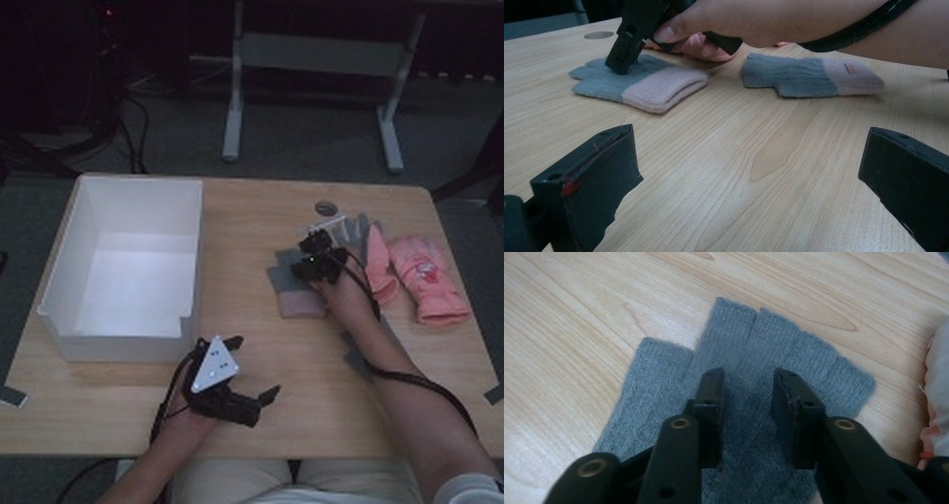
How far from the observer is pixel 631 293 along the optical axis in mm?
137

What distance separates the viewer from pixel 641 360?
0.11 metres

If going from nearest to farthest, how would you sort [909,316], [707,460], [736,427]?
1. [707,460]
2. [736,427]
3. [909,316]

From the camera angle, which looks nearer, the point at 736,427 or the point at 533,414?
the point at 736,427

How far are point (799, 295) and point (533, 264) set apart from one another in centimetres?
16.7

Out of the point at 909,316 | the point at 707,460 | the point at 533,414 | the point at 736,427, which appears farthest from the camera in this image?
the point at 909,316

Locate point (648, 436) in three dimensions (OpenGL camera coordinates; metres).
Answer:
(-0.032, -0.024, -0.093)

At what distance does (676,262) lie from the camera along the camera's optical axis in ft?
0.48

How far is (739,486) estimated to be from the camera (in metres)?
0.08

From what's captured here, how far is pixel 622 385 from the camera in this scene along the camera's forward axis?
118 millimetres

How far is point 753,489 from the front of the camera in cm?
8.2

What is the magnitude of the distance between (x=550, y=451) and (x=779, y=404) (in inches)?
4.27

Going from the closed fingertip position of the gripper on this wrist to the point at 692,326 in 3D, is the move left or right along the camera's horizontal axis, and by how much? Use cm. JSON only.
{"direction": "left", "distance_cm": 2.8}

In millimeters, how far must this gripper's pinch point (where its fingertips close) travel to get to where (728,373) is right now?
18

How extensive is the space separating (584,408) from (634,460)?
7.0cm

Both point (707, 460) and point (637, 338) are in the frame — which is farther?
point (637, 338)

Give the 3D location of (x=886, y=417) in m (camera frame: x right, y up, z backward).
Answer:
(0.081, -0.020, -0.115)

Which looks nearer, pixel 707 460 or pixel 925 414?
pixel 707 460

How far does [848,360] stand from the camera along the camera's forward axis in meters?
0.12

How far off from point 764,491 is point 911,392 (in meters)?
0.10

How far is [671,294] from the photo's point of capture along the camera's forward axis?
13.7 centimetres

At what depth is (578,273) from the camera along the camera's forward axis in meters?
0.14

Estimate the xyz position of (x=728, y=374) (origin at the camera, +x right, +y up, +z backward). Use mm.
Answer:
(1, 1, -99)

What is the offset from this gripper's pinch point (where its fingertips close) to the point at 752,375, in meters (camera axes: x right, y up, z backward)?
(0.002, 0.008, 0.014)

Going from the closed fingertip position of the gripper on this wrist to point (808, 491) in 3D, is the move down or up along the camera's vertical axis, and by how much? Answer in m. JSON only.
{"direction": "down", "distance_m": 0.035}

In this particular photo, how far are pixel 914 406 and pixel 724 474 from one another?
10.5 centimetres
